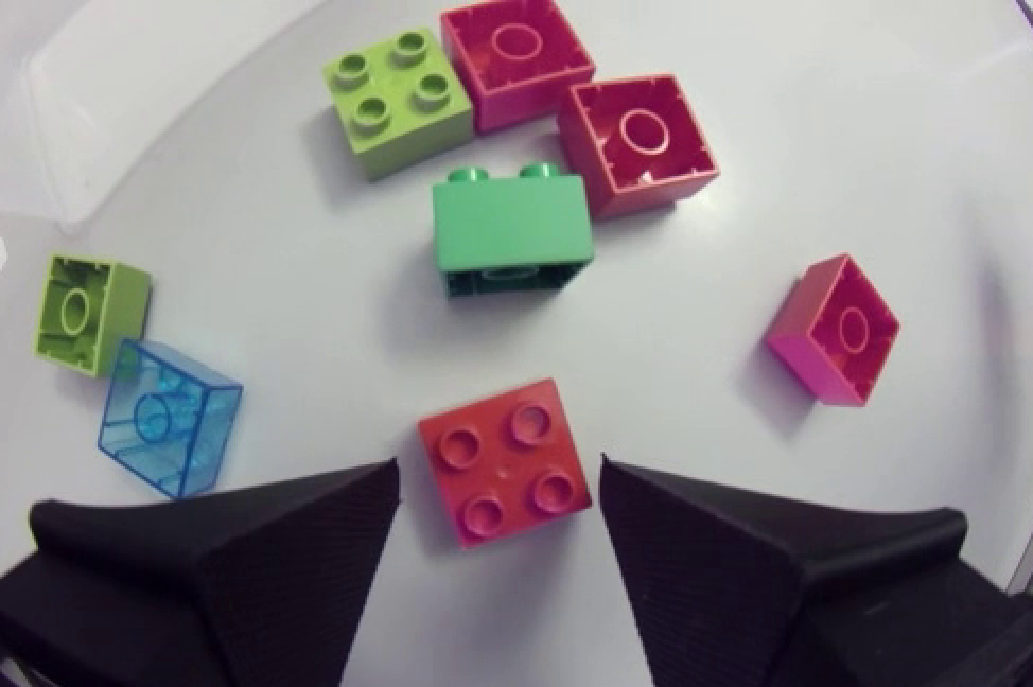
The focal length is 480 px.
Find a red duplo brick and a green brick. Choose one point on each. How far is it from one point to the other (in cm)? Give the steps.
Red duplo brick: at (508, 461), depth ≈ 10.3 cm
Green brick: at (512, 221), depth ≈ 9.4 cm
Offset across the image ≈ 5.0 cm
Depth offset = 10.3 - 9.4 = 0.9 cm
Total distance = √(offset across the image² + depth offset²) = √(5.0² + 0.9²) = 5.1 cm
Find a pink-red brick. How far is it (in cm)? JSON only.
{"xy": [834, 327], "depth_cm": 11.2}
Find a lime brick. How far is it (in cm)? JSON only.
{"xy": [401, 96], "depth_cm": 10.7}
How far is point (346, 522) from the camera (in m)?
0.077
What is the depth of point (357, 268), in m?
0.123
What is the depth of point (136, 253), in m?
0.119
